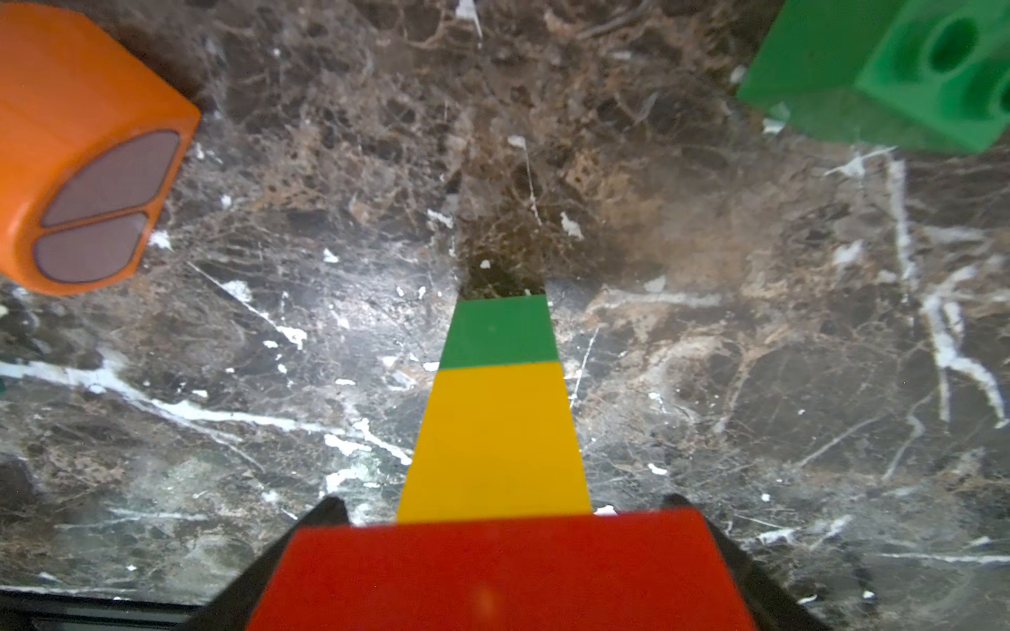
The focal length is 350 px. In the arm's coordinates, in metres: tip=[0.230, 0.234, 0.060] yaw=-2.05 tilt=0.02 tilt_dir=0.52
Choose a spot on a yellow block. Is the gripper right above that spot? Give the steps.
Yellow block: pixel (506, 439)
Where the gripper would land: (508, 389)
Error right in the picture ~ 0.000 m
Error up in the picture ~ 0.033 m, after correcting for the viewing angle (in raw pixels, the point is below the landing spot)
Picture right, in the arm's axes = (cos(yaw), sin(yaw)) = (cos(-2.05), sin(-2.05)) = (-0.461, -0.887)
Picture up, in the arm's axes = (-sin(yaw), cos(yaw)) = (0.887, -0.461)
Move = error right * picture right + error up * picture up = 0.000 * (-0.461, -0.887) + 0.033 * (0.887, -0.461) = (0.029, -0.015) m
Goal = tip + move = (0.230, 0.234) + (0.029, -0.015) = (0.259, 0.219) m
Length of the move = sqrt(0.029**2 + (-0.015)**2) = 0.033 m
Lined up (within 0.02 m)? 0.033 >= 0.02, so no
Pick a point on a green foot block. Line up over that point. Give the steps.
Green foot block: pixel (868, 71)
Where the gripper would land: (508, 389)
Error right in the picture ~ 0.063 m
Error up in the picture ~ 0.096 m
Picture right, in the arm's axes = (cos(yaw), sin(yaw)) = (cos(-2.05), sin(-2.05)) = (-0.461, -0.887)
Picture up, in the arm's axes = (-sin(yaw), cos(yaw)) = (0.887, -0.461)
Move = error right * picture right + error up * picture up = 0.063 * (-0.461, -0.887) + 0.096 * (0.887, -0.461) = (0.056, -0.100) m
Goal = tip + move = (0.230, 0.234) + (0.056, -0.100) = (0.286, 0.134) m
Length of the move = sqrt(0.056**2 + (-0.100)**2) = 0.115 m
Lined up to begin with (within 0.02 m)? 0.115 >= 0.02, so no
